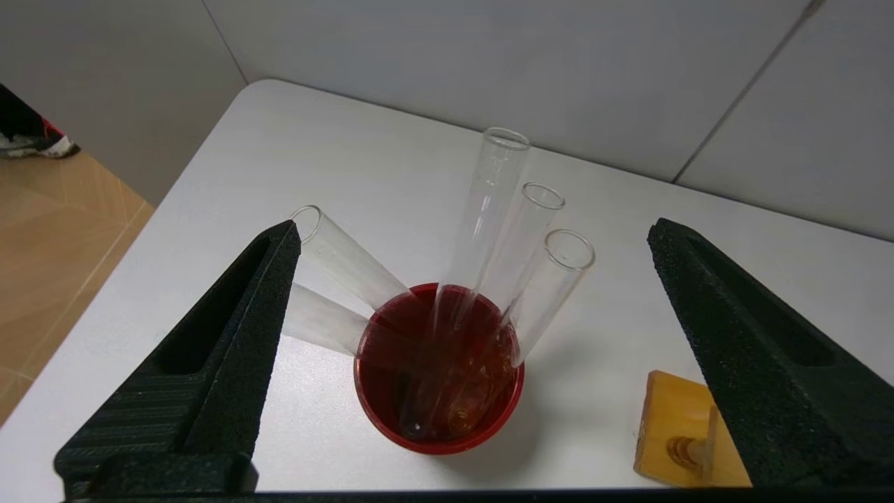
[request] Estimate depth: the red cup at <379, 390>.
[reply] Close to 0.23 m.
